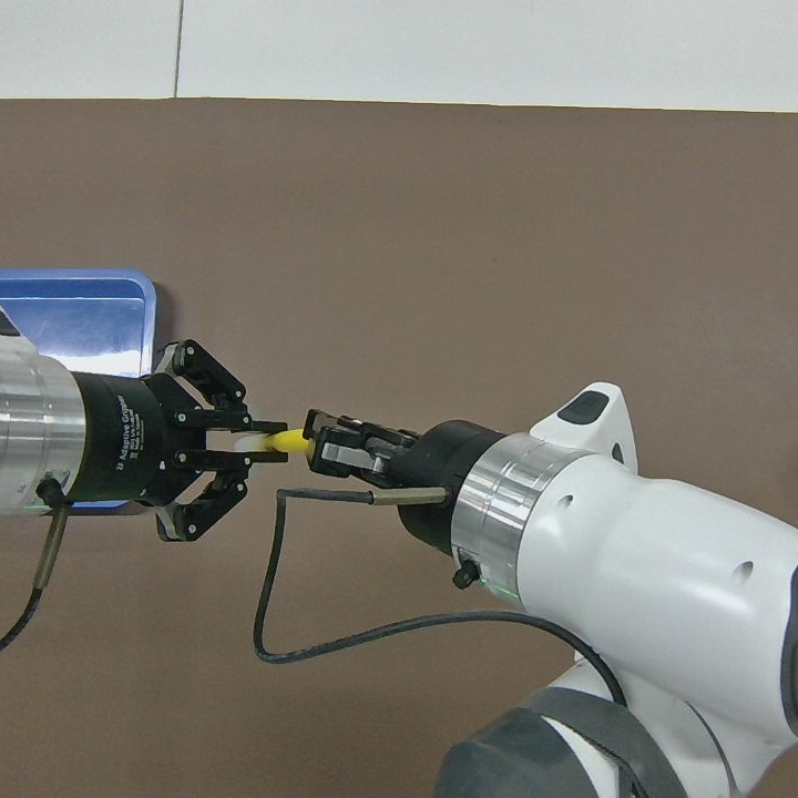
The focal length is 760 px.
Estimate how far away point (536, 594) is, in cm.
35.4
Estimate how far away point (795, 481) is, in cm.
87.6
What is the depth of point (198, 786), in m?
0.816
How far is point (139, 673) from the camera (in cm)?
82.2
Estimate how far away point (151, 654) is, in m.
0.825
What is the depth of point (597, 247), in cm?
91.7
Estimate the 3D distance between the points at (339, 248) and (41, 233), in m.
0.351
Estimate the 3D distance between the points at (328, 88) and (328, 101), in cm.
1.7
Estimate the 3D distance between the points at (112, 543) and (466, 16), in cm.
75.6
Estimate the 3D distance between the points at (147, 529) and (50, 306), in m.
0.289
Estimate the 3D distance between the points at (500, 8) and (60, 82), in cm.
55.1
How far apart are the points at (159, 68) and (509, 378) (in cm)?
57.8
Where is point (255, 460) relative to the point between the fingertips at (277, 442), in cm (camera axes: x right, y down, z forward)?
-0.6, 1.1, -3.6
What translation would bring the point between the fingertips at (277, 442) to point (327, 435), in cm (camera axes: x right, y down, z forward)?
7.1, -1.3, -15.1
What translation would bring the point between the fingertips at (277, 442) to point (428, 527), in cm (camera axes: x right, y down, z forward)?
13.1, 3.6, -17.3
